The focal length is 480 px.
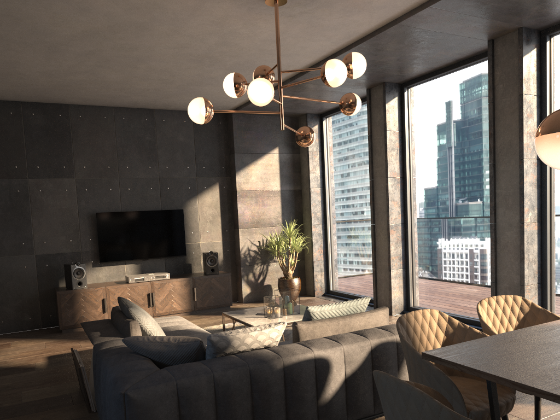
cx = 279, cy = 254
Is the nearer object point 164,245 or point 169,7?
point 169,7

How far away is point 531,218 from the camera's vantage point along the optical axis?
4627 millimetres

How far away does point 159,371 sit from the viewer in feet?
8.61

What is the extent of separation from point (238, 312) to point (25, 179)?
351cm

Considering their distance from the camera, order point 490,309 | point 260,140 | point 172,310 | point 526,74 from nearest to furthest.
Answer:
point 490,309, point 526,74, point 172,310, point 260,140

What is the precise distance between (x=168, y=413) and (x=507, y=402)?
1657mm

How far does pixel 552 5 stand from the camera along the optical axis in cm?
399

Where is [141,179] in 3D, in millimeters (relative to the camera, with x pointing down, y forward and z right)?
(-1113, 7149, -2052)

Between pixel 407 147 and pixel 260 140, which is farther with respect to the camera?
pixel 260 140

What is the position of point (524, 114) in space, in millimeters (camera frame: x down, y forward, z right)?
(-1303, 4503, 2277)

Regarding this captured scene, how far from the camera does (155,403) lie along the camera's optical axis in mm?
2411

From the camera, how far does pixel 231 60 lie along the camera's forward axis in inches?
203

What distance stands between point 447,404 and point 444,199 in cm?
422

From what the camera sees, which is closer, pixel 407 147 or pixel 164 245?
pixel 407 147

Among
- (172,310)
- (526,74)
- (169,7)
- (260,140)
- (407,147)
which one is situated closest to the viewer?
(169,7)

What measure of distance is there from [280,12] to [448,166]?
2803 mm

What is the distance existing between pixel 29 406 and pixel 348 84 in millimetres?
4998

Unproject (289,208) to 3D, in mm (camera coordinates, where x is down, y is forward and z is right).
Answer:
(-767, 8110, 152)

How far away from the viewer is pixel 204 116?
3.48 metres

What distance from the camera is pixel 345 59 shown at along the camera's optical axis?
11.8ft

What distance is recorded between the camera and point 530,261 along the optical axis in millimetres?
4652

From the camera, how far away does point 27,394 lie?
4.06m

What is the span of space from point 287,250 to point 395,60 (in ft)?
12.1
